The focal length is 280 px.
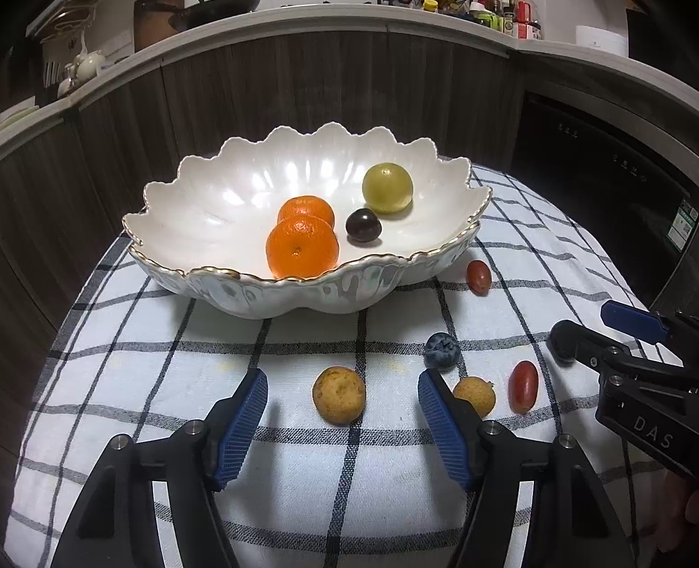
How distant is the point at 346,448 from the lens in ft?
0.38

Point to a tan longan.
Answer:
[339,394]

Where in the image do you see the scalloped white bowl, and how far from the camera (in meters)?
(273, 291), 0.111 meters

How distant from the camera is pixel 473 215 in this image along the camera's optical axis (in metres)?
0.16

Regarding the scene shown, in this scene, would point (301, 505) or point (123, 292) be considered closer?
point (301, 505)

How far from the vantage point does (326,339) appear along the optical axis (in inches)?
6.41

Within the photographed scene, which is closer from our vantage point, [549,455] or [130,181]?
[549,455]

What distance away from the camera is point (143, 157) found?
597mm

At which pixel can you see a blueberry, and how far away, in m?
(442, 350), 0.141 m

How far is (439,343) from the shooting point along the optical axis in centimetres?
14.4

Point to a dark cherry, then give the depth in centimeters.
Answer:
(362, 225), 20.7 centimeters

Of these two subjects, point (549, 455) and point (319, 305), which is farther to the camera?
point (319, 305)

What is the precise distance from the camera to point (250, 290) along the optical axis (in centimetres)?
10.8

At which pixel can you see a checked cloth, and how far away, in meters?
(119, 369), 0.135 meters

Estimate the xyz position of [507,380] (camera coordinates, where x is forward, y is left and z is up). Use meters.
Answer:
(0.137, -0.093, -0.055)

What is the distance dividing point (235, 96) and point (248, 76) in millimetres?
62

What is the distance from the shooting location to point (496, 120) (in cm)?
63.2

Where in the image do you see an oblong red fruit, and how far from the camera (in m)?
[523,386], 0.120 m

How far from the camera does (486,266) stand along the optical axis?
19.2cm

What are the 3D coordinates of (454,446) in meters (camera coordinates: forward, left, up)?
(0.071, -0.033, -0.050)

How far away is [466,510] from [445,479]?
20 mm

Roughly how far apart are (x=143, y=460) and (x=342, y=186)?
11.73 inches
